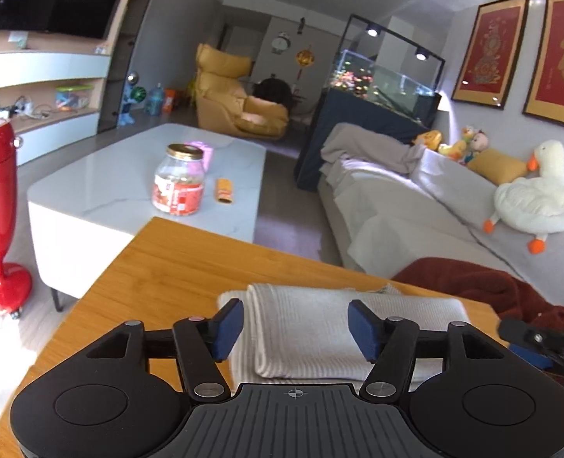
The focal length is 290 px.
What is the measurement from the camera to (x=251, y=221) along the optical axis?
28.42 inches

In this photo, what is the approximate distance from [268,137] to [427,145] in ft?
4.223

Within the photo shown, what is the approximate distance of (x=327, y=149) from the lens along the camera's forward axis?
2007mm

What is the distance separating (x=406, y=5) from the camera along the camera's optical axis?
2.477 metres

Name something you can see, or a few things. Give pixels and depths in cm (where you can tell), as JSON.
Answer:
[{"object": "white coffee table", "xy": [110, 180], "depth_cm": 68.2}, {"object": "small orange packet", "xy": [224, 191], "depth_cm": 80.4}, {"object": "plush goose", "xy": [537, 200], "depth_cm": 85.5}, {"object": "grey sofa", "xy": [430, 195]}, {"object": "wooden tabletop", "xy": [169, 266], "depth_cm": 30.0}, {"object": "dark red blanket", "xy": [488, 285], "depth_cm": 54.5}]

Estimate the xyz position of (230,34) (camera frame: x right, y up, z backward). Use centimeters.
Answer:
(-114.0, 412.8, -513.7)

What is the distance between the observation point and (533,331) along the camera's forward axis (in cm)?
14.7

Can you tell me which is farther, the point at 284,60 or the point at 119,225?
the point at 284,60

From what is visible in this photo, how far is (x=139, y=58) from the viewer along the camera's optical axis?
2656 millimetres

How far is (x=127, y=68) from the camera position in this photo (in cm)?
231.1

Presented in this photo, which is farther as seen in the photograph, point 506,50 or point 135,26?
point 135,26

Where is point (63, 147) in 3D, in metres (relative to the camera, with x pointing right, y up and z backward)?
(-1.740, 0.652, -1.761)

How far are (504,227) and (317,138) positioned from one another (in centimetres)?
156.8

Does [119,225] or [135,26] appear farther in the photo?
[135,26]

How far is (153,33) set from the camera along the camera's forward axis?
264.3 centimetres

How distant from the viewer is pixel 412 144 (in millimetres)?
2209

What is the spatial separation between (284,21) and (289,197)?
4642mm

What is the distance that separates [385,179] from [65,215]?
1470 mm
